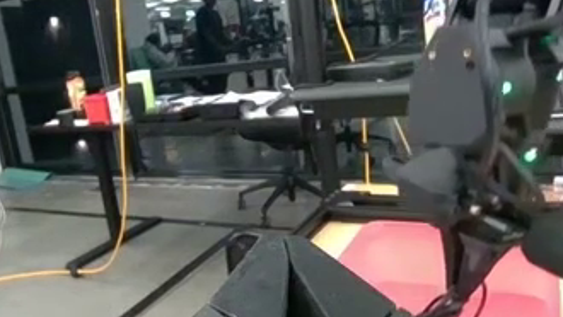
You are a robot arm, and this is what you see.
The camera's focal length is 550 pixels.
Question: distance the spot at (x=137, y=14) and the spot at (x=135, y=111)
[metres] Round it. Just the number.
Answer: 1.6

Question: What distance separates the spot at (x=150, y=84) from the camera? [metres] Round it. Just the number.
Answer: 2.5

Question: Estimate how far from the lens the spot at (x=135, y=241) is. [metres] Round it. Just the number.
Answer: 3.2

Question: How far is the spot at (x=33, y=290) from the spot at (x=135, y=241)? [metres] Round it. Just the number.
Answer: 0.7

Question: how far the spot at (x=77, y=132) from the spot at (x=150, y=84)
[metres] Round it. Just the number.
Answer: 0.4

